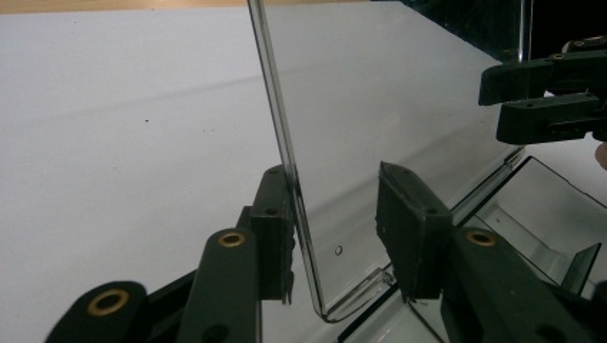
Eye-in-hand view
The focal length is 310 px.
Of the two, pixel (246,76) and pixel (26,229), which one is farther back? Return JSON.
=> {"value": "pixel (246,76)"}
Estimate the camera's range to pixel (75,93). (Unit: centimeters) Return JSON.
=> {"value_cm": 19.9}
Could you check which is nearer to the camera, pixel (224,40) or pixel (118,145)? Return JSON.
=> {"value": "pixel (118,145)"}
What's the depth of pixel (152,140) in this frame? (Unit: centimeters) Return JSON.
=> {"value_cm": 18.8}
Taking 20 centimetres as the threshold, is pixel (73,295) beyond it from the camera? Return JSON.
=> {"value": false}
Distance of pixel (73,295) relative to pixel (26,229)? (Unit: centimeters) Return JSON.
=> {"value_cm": 4.1}
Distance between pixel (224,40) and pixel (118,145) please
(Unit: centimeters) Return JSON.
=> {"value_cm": 15.7}
